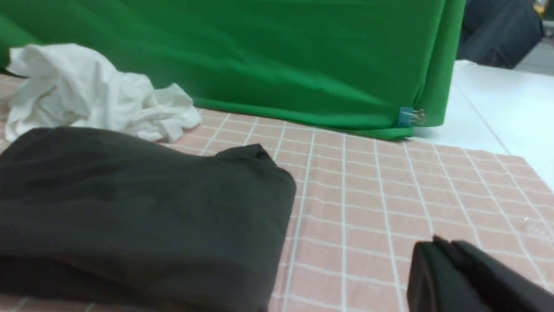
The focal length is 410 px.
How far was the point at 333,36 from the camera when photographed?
64.4cm

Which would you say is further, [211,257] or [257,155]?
[257,155]

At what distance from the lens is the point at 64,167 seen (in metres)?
0.41

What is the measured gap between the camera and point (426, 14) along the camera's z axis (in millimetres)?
617

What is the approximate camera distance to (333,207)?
0.46m

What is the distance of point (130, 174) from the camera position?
39.5cm

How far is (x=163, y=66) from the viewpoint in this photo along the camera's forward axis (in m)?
0.69

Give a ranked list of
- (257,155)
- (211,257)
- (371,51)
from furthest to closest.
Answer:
1. (371,51)
2. (257,155)
3. (211,257)

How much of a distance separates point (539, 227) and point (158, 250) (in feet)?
1.38

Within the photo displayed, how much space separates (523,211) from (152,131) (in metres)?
0.47

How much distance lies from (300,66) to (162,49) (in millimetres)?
223

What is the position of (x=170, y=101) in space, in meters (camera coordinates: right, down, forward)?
(-0.147, -0.076, 0.583)

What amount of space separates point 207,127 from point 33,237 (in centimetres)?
37.0

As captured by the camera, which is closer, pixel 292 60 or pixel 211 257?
pixel 211 257

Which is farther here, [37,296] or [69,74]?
[69,74]

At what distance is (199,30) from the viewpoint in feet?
2.17

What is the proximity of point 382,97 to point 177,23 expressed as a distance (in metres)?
0.35

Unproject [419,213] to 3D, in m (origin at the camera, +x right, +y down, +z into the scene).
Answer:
(0.163, 0.065, 0.469)

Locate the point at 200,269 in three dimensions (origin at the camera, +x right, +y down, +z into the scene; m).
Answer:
(-0.051, 0.075, 0.276)

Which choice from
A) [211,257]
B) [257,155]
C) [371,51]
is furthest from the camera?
[371,51]

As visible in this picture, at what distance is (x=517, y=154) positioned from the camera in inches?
26.51

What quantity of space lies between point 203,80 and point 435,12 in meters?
0.38

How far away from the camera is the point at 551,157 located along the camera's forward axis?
67.5 centimetres
